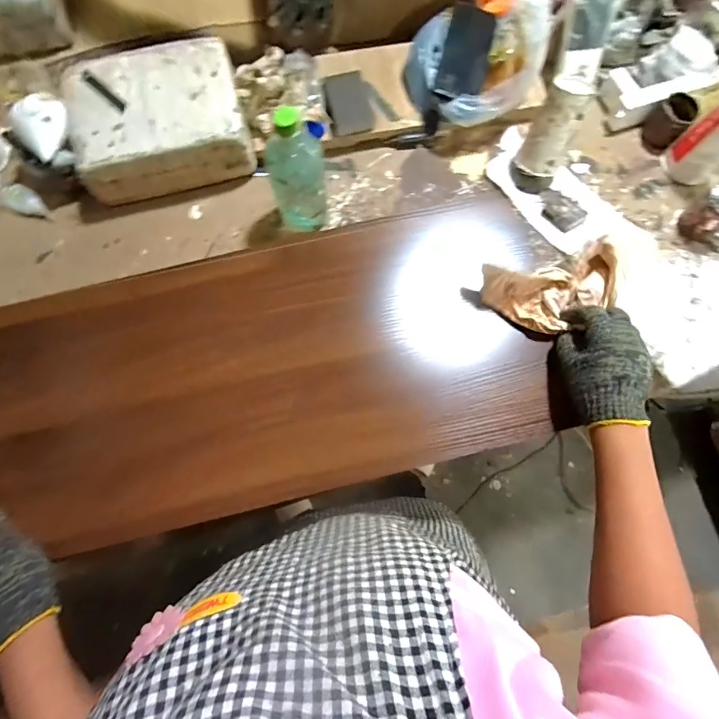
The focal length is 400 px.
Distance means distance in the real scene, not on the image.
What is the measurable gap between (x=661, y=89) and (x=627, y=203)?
207mm

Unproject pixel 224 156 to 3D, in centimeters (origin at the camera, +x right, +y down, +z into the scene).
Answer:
(-21.1, -31.8, 62.2)

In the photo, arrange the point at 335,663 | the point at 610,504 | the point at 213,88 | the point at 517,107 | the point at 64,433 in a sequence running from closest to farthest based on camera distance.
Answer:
1. the point at 335,663
2. the point at 610,504
3. the point at 64,433
4. the point at 213,88
5. the point at 517,107

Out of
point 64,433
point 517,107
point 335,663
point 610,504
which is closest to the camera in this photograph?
point 335,663

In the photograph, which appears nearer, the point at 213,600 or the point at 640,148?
the point at 213,600

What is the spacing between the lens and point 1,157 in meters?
0.665

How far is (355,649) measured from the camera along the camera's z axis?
8.76 inches

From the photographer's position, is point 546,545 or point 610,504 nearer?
point 610,504

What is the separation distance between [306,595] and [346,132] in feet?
2.228

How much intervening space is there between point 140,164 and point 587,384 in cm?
69.0

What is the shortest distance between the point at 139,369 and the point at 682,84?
1036mm

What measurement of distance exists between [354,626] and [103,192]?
705 mm

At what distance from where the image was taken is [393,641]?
22.4 cm

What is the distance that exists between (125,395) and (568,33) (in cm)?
92.7

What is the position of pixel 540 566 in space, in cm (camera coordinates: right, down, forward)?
(60.3, 69.3, 132.6)

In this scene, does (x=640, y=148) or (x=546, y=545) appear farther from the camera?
(x=546, y=545)

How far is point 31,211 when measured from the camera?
25.77 inches

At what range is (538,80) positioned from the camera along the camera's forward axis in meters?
0.702

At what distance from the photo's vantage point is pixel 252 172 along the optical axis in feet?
2.243

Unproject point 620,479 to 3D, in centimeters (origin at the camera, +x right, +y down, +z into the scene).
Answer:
(26.2, 12.0, 39.8)

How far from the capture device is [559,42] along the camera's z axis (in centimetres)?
72.6

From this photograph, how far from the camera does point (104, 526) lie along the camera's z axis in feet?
1.528

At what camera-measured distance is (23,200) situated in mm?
645
